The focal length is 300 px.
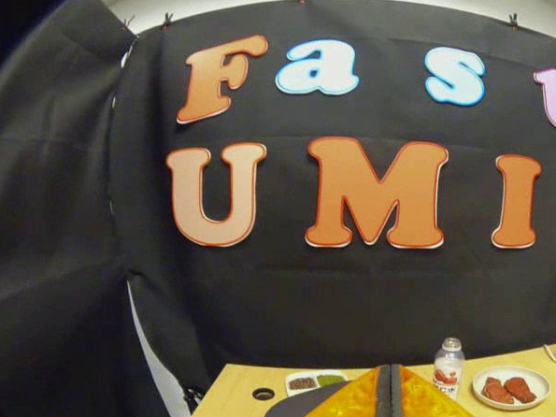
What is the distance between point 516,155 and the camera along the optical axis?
2.107 feet

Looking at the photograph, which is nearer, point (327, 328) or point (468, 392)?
point (468, 392)

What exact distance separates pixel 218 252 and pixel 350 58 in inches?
28.82

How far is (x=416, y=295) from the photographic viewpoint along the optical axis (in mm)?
710

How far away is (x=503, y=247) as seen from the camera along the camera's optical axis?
65.1 cm

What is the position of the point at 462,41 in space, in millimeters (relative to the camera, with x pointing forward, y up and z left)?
(682, 638, -500)

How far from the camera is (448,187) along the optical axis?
0.689 meters

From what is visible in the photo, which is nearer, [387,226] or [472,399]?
[472,399]

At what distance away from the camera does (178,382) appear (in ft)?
3.075

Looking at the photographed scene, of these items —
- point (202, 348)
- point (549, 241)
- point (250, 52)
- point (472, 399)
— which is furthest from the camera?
point (202, 348)

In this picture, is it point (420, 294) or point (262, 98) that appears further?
point (262, 98)

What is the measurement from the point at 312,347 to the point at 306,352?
0.030 m

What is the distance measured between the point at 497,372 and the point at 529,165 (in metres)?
0.686

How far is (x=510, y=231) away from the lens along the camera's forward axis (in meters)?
0.645

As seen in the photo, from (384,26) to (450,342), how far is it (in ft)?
3.316

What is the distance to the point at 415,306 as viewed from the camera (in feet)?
2.330

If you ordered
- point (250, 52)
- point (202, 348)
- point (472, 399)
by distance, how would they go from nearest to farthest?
1. point (472, 399)
2. point (250, 52)
3. point (202, 348)

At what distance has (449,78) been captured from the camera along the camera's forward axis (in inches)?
27.06

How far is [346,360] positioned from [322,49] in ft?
3.450

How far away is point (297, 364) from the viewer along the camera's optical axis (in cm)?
79.3

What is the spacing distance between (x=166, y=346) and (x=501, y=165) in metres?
1.283

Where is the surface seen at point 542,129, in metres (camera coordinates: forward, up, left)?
(0.623, 0.323, -0.764)

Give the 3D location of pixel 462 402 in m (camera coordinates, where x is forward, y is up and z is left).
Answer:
(0.440, -0.499, -0.375)
